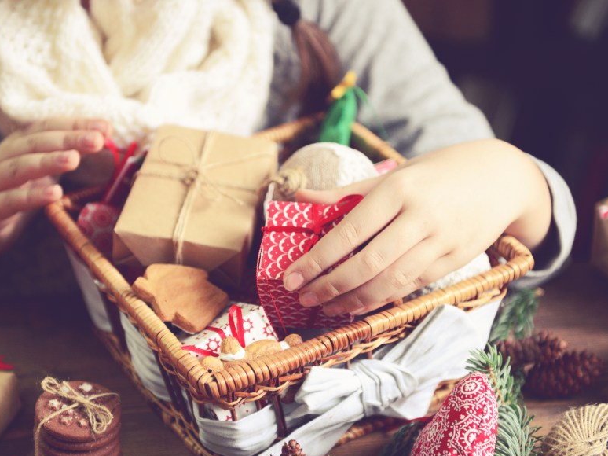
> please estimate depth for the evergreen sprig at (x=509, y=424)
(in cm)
50.8
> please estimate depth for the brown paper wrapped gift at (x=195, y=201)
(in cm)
58.8
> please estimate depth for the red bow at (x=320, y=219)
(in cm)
54.6
